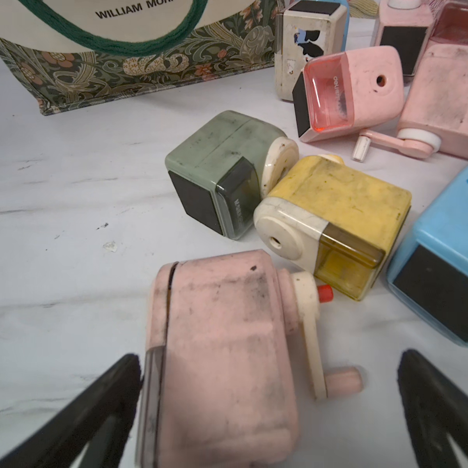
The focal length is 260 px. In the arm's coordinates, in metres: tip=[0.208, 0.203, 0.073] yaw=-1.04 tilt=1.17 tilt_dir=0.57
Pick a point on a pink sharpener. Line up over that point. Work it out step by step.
Pink sharpener: at (219, 348)
Going straight down, the gripper lands at: (268, 376)
Error right in the picture ~ -0.020 m
Error up in the picture ~ 0.009 m
Picture right, in the arm's axes = (cos(yaw), sin(yaw)) = (cos(-1.04), sin(-1.04)) = (0.506, -0.862)
Picture up, in the arm's axes = (-sin(yaw), cos(yaw)) = (0.862, 0.506)
Move = error right * picture right + error up * picture up = -0.020 * (0.506, -0.862) + 0.009 * (0.862, 0.506) = (-0.002, 0.022) m
Target = tip + move = (0.208, 0.203) + (-0.002, 0.022) = (0.206, 0.225) m
Length of the move = sqrt((-0.002)**2 + 0.022**2) = 0.022 m
Lined up before moving (within 0.02 m)? 0.022 >= 0.02, so no
